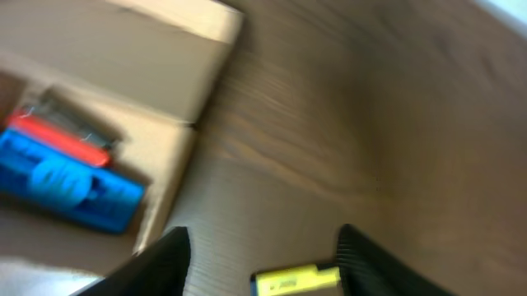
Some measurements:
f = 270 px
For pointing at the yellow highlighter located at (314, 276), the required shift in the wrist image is down.
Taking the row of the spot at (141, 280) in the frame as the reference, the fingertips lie above it.
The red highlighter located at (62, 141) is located 0.27 m from the end effector's fingertips.
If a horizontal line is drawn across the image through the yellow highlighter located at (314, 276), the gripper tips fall above it.
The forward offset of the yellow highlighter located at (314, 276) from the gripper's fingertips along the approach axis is 0.17 m.
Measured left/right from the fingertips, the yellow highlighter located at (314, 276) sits 0.07 m right.
